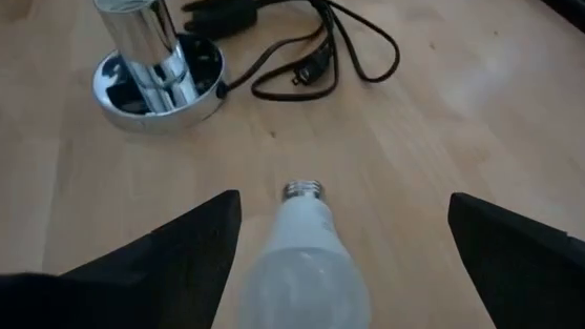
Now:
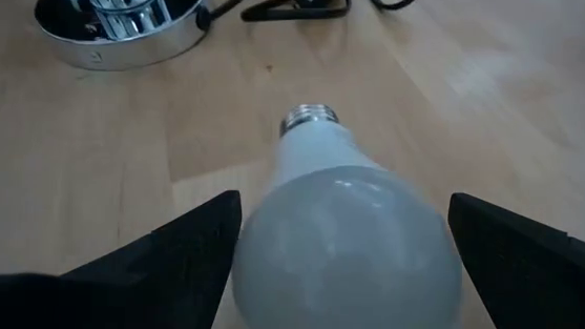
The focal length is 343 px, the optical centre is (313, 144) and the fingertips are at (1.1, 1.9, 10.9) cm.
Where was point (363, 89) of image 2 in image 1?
[345, 157]
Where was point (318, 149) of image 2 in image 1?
[303, 226]
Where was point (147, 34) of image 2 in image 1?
[180, 108]
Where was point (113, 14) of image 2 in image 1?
[151, 87]
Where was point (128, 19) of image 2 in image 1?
[164, 93]
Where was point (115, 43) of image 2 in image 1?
[156, 116]
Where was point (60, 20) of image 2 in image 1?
[113, 95]
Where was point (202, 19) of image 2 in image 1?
[220, 90]
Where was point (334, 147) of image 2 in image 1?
[314, 226]
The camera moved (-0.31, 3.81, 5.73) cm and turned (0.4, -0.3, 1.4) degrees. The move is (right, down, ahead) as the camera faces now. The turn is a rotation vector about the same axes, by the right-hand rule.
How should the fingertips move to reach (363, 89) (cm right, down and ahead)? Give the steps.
Same point in image 1: (345, 157)
Lens distortion: small
Corrected for the turn = (345, 157) rotated by (-0.4, 0.3, -1.4) degrees = (347, 159)
Disparity in y = 159 - 89 = 70 px
Pixels from centre = 159 - 144 = 15 px
Depth = (focal length × move down - pixels from centre × move ahead) / disparity = (343 × 3.81 - 15 × 5.73) / 70 = (1306.83 - 85.95) / 70 = 1220.88 / 70 = 17.4 cm
Right of the camera = (x - centre x) × depth / focal length = (363 - 313) × 17.4 / 343 = 2.5 cm
Down from the camera = (y - centre y) × depth / focal length = (89 - 144) × 17.4 / 343 = -2.8 cm
From the fingertips = (right, down, depth) - fingertips = (2.5, -2.8, 17.4) - (1.1, 1.9, 10.9) = (1.4, -4.7, 6.5) cm
If I closed now, would that point be between the fingertips? no
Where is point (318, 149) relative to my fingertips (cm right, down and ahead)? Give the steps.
Same point in image 1: (303, 226)
Lens distortion: small
Corrected for the turn = (303, 226) rotated by (-0.4, 0.3, -1.4) degrees = (307, 229)
Disparity in y = 229 - 149 = 80 px
Pixels from centre = 229 - 144 = 85 px
Depth = (focal length × move down - pixels from centre × move ahead) / disparity = (343 × 3.81 - 85 × 5.73) / 80 = (1306.83 - 487.05) / 80 = 819.78 / 80 = 10.2 cm
Right of the camera = (x - centre x) × depth / focal length = (318 - 313) × 10.2 / 343 = 0.1 cm
Down from the camera = (y - centre y) × depth / focal length = (149 - 144) × 10.2 / 343 = 0.1 cm
From the fingertips = (right, down, depth) - fingertips = (0.1, 0.1, 10.2) - (1.1, 1.9, 10.9) = (-1.0, -1.8, -0.7) cm
If I closed now, would that point be between the fingertips? maybe
